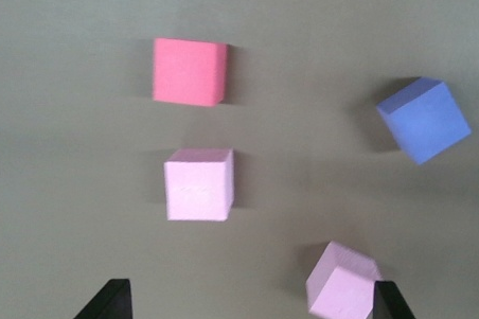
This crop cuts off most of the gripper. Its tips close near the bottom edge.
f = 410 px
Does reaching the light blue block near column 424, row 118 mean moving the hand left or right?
right
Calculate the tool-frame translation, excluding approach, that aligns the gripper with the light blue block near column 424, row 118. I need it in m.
Shift 0.151 m right and 0.071 m up.
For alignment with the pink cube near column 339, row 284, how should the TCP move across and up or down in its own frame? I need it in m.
Go 0.076 m right and 0.108 m down.
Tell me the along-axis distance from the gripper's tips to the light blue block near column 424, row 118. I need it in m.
About 0.238 m along the axis.
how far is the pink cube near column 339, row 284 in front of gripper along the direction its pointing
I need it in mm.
About 268 mm along the axis.
